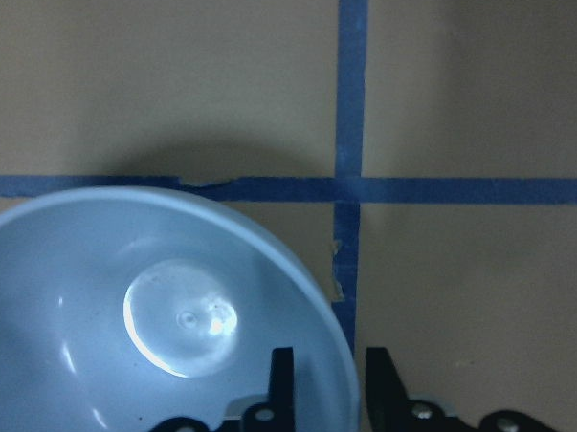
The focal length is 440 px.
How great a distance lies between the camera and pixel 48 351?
17.0 cm

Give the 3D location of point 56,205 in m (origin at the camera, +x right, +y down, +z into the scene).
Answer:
(-0.071, -0.003, 0.138)

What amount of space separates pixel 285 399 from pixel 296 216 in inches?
2.82

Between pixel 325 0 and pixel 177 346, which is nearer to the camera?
pixel 325 0

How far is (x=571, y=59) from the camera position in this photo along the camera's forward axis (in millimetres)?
149

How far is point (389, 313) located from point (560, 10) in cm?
12.3

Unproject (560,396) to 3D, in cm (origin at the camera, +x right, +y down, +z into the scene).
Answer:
(11.4, 7.6, 18.3)

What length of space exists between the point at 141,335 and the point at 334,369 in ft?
0.279

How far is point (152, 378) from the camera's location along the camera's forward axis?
18.5 centimetres

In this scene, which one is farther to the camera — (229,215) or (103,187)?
(103,187)

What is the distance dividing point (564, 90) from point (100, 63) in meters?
0.164

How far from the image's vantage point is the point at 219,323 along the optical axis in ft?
0.584

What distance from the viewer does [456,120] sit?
15.7 centimetres

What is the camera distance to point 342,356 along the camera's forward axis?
0.137 metres

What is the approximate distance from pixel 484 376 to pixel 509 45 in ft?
0.426

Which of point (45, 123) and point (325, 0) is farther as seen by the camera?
point (45, 123)

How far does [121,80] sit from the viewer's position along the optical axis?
6.44 inches

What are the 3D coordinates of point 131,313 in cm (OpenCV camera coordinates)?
(-6.3, 3.9, 18.0)

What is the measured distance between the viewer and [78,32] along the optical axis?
0.526 ft

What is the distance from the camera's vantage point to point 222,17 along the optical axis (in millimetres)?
155

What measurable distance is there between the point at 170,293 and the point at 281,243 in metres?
0.051
